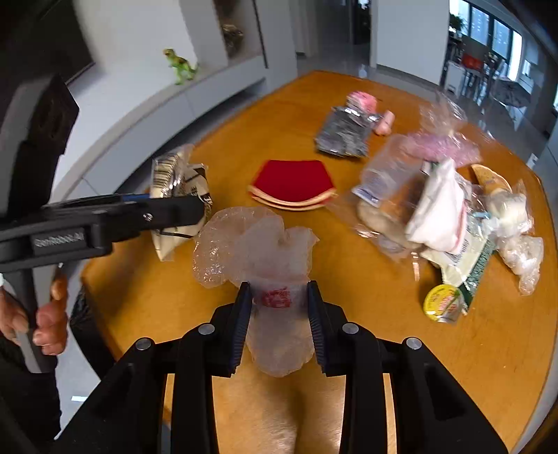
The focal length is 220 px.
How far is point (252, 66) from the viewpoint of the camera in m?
1.03

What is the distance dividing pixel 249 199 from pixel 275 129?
0.501ft

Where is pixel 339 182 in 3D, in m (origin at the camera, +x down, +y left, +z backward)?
(-0.065, -0.074, -0.248)

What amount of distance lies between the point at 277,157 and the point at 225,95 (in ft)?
3.50

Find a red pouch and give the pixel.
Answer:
(293, 183)

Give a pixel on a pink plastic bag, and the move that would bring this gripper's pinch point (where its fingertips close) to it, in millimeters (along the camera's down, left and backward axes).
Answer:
(443, 146), offset (-157, -223, -79)

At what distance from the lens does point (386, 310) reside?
0.17m

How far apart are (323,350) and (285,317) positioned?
48mm

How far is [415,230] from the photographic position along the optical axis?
0.441 feet

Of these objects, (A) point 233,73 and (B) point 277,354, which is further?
(A) point 233,73

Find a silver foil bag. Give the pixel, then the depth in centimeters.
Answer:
(344,134), 26.6 centimeters

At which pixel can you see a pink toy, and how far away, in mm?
(362, 99), 291 mm

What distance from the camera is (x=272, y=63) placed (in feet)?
3.69

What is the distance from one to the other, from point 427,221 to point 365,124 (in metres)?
0.21

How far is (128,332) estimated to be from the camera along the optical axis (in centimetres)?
17.8

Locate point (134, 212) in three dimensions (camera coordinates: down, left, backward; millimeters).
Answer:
(-10, 61, -76)

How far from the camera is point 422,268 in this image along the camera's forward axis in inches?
7.17

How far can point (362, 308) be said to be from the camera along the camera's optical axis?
17.3 cm

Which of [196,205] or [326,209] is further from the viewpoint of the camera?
[326,209]

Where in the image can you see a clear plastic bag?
(257, 244)

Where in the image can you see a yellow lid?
[443, 302]

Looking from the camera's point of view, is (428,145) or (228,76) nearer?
(428,145)

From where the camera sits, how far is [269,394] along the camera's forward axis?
14.4 centimetres
